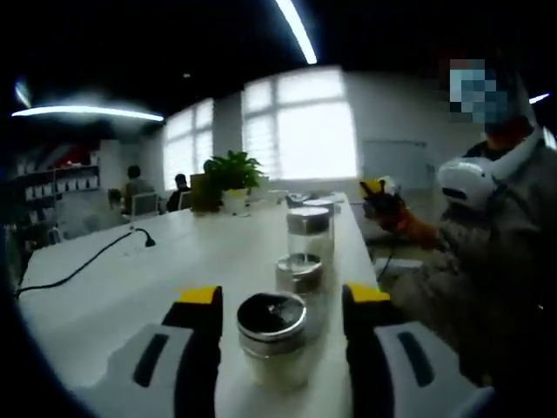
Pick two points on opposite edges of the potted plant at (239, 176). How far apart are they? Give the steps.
Real span ~ 29.7 cm
Opposite edges: (219, 188), (260, 165)
Span in the image = sqrt((260 - 219)**2 + (188 - 165)**2) = 47 px
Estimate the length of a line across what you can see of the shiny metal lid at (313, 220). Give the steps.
Real span ~ 5.1 cm
Opposite edges: (287, 220), (328, 220)
Span in the image = 328 - 287 = 41 px
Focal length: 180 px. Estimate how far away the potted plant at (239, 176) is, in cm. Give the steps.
Distance from the camera = focal length * real span / span in the image = 180 * 29.7 / 47 = 113.7 cm
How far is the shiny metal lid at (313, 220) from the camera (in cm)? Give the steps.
Distance from the camera = focal length * real span / span in the image = 180 * 5.1 / 41 = 22.4 cm
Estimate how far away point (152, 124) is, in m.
3.661
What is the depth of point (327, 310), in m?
0.203
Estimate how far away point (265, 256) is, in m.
0.399
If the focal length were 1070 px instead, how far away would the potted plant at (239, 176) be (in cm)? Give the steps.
Distance from the camera = focal length * real span / span in the image = 1070 * 29.7 / 47 = 676.1 cm
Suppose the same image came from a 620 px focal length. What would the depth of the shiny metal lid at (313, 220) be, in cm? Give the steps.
Distance from the camera = focal length * real span / span in the image = 620 * 5.1 / 41 = 77.1 cm
